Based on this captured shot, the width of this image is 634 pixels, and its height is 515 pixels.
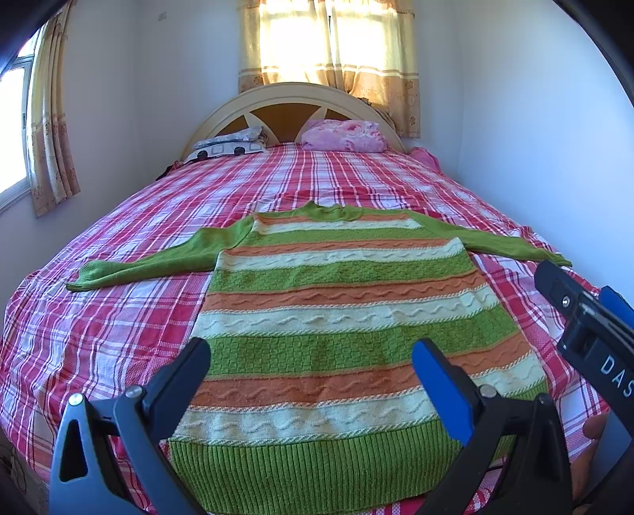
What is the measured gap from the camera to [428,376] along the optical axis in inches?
3.49

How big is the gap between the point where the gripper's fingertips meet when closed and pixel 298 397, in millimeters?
109

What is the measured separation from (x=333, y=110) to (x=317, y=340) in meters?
1.905

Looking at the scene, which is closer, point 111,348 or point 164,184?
point 111,348

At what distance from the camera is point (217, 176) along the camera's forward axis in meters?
0.971

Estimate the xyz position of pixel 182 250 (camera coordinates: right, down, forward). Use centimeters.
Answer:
(-24.9, -3.9, 42.9)

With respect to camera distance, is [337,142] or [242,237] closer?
[242,237]

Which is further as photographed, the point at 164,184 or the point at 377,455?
the point at 164,184

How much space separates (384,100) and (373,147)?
0.707 m

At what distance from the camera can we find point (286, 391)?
20.6 centimetres

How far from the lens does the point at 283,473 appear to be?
0.144 meters

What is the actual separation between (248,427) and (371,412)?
0.111 metres

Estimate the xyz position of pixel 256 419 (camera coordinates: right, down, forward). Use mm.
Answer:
(-47, 134, 184)

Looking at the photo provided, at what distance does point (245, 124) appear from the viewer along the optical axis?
5.467ft

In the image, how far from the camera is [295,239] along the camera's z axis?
1.399 ft

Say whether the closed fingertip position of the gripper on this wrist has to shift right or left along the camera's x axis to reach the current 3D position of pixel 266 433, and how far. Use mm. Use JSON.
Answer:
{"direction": "left", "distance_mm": 37}

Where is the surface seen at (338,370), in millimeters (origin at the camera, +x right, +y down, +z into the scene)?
(29, 99, 222)

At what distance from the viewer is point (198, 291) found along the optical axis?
1.087 ft

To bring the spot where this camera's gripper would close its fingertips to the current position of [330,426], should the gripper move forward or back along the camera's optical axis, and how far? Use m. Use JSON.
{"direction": "forward", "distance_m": 0.048}

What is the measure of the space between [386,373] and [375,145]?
1499 millimetres

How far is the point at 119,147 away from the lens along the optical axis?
1385 mm

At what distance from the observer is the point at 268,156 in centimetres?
128.6

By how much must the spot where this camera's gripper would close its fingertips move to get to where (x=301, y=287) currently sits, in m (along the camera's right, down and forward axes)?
(-0.010, -0.014, 0.178)

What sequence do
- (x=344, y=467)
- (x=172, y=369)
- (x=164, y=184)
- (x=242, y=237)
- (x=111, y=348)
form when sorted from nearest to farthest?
(x=172, y=369), (x=344, y=467), (x=111, y=348), (x=242, y=237), (x=164, y=184)

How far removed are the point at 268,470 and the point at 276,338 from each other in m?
0.141

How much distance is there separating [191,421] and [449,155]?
8.146 feet

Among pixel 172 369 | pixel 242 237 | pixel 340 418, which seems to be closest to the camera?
pixel 172 369
